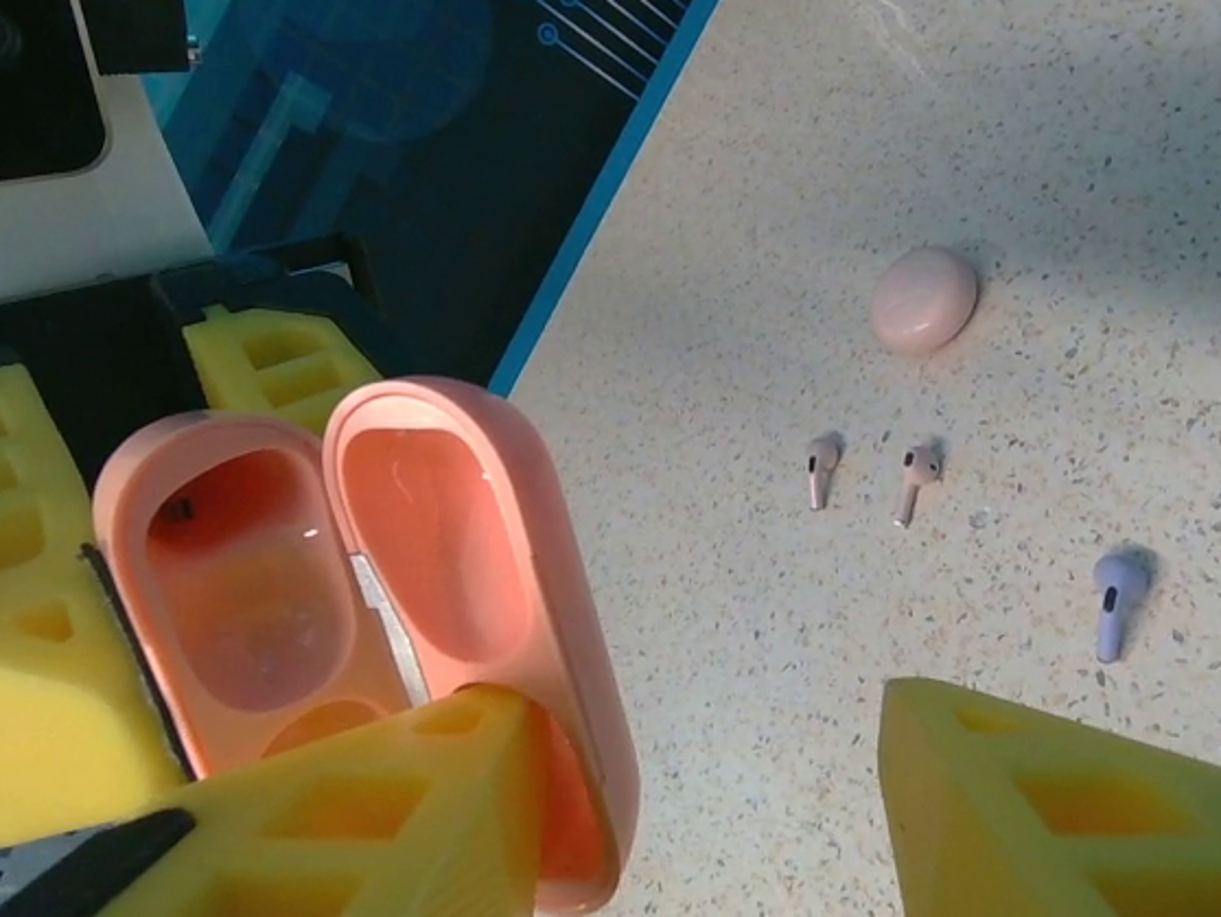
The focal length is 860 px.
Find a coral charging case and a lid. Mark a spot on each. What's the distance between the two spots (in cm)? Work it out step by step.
Coral charging case: at (248, 535), depth ≈ 9.3 cm
Lid: at (443, 480), depth ≈ 8.5 cm
Offset in the image plane ≈ 2.5 cm
Depth offset = 9.3 - 8.5 = 0.8 cm
Straight-line distance = √(offset in the image plane² + depth offset²) = √(2.5² + 0.8²) = 2.6 cm
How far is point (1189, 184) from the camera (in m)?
0.309
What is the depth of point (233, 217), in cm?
64.2
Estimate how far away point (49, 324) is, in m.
0.132
